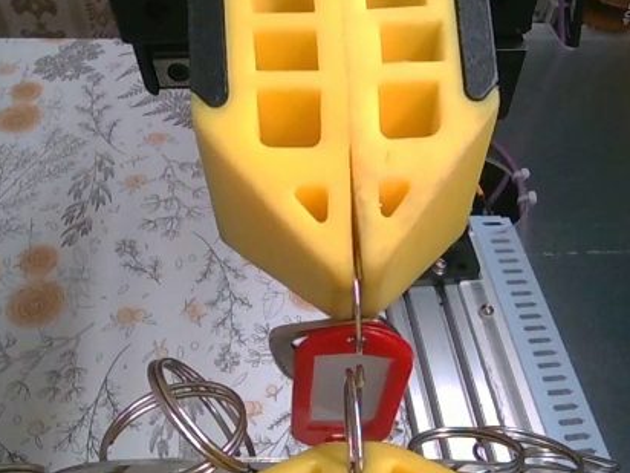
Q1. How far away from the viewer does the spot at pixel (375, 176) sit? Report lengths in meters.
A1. 0.091 meters

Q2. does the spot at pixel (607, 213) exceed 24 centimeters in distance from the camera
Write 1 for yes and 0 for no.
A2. 1

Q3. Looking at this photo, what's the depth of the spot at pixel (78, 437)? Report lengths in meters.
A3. 0.377 meters

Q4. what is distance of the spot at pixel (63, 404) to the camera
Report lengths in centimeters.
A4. 39.0 centimeters

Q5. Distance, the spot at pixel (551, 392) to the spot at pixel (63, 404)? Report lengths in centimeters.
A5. 33.3 centimeters

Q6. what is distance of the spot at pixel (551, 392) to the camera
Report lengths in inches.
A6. 16.3 inches

